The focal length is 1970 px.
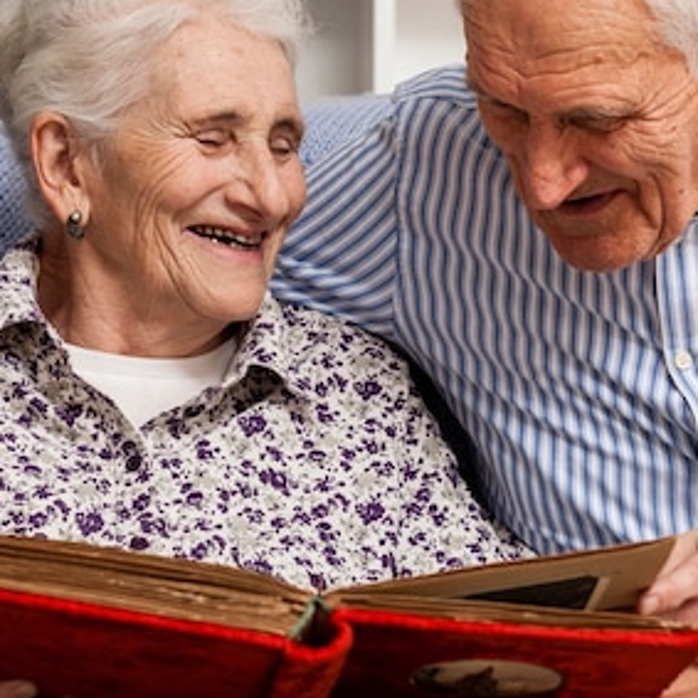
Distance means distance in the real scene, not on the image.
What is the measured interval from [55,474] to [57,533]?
0.17 feet

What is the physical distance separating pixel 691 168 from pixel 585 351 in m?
0.19

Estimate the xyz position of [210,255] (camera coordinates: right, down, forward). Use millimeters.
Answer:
(-113, -77, 1610)

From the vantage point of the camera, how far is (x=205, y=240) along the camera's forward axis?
1.62 metres

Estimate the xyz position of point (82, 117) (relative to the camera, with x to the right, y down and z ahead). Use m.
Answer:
(-0.22, -0.19, 1.63)

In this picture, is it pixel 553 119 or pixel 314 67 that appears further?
pixel 314 67

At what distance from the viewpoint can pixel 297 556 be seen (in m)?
1.54

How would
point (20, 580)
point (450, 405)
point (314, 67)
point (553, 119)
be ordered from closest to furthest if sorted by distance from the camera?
point (20, 580), point (553, 119), point (450, 405), point (314, 67)

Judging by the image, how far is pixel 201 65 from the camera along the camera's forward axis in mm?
1619

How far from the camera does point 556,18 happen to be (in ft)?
4.72

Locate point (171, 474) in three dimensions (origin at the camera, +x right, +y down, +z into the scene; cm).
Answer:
(-14, 10, 155)

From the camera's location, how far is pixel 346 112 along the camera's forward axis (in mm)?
2037

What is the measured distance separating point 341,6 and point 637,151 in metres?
1.34

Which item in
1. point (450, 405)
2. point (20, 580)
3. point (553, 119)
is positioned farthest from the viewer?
point (450, 405)

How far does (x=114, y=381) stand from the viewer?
64.4 inches

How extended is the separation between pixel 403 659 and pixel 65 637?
8.0 inches

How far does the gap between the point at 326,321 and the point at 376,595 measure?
57 centimetres

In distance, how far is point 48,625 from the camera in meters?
1.11

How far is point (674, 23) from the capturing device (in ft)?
4.79

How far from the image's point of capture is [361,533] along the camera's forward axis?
159 centimetres

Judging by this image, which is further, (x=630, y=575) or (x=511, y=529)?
(x=511, y=529)

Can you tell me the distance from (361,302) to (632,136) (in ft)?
1.21

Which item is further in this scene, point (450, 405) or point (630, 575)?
point (450, 405)
